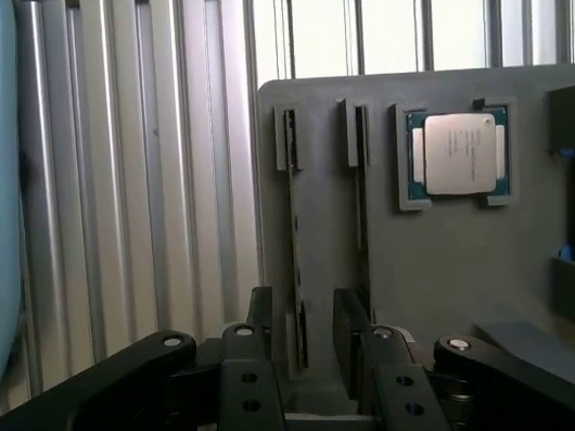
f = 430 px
<question>How wide do my fingers need to spread to hold the square silver processor chip located at 459,139? (Unit: cm) Number only.</question>
<answer>3.8</answer>
<question>what depth is the square silver processor chip located at 459,139 at
(Unit: cm) Number only.</question>
<answer>22.3</answer>
